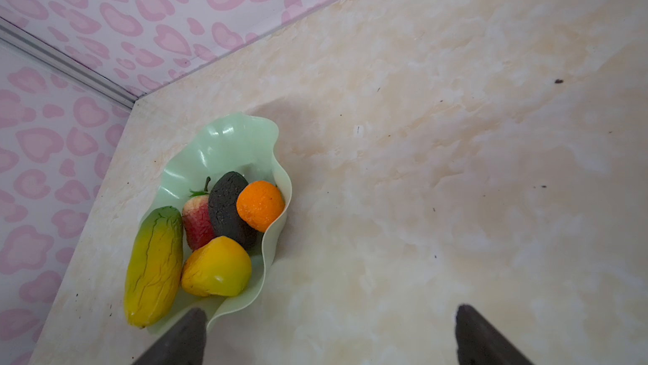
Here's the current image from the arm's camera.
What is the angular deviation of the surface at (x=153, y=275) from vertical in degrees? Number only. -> 39
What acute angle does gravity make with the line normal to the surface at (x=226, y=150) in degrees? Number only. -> 50
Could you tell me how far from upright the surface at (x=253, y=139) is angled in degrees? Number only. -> 39
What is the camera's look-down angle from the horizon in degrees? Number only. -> 52
